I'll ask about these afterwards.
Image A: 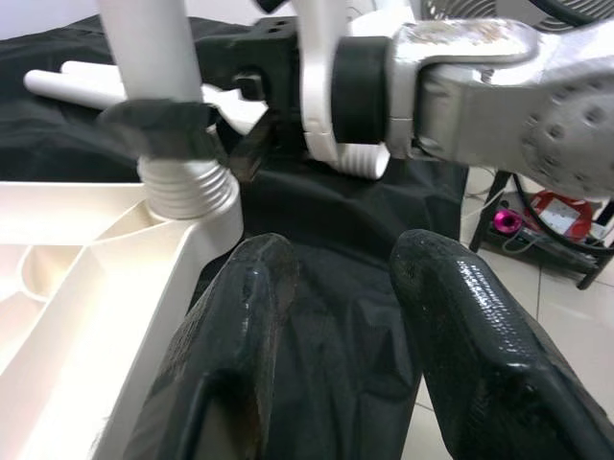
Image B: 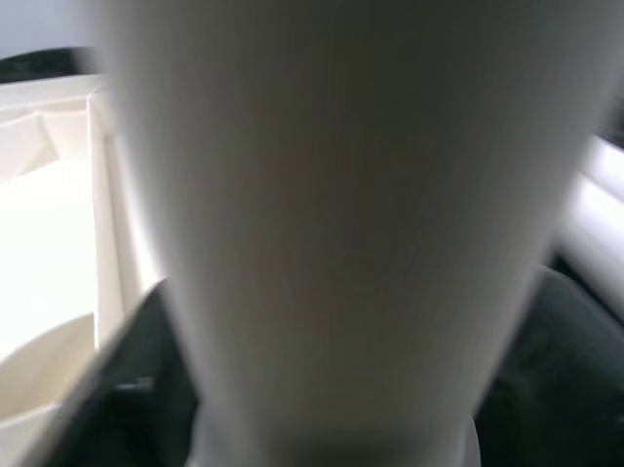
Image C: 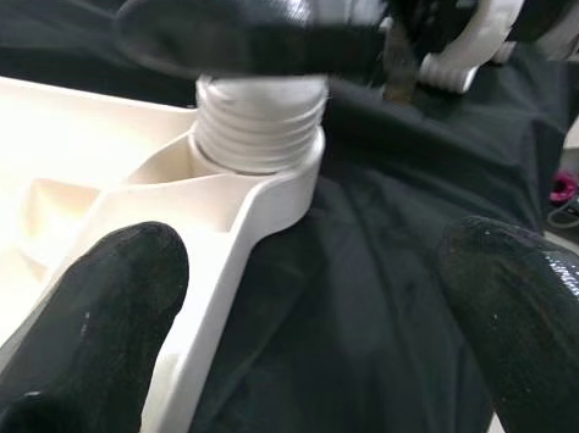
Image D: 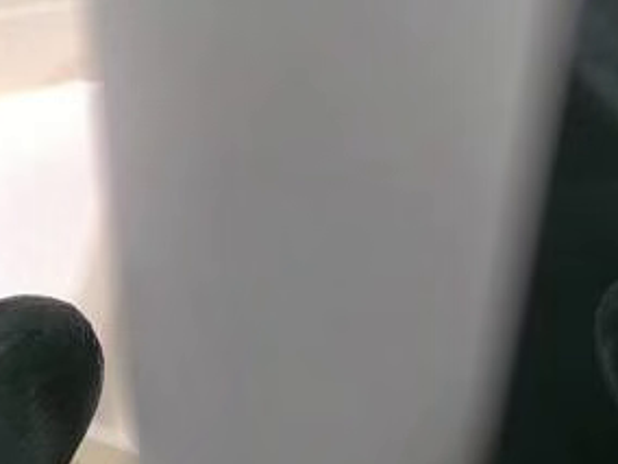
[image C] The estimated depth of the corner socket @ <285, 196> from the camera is 0.20 meters.
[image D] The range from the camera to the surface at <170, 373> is 0.09 meters.
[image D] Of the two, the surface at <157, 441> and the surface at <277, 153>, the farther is the surface at <157, 441>.
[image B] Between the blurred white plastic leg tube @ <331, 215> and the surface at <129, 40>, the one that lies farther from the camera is the surface at <129, 40>.
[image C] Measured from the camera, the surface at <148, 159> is 0.20 meters away.
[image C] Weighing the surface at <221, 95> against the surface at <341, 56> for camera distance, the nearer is the surface at <341, 56>.
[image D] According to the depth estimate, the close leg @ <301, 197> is 0.08 meters from the camera.
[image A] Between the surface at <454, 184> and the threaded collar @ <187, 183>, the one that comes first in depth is the threaded collar @ <187, 183>.
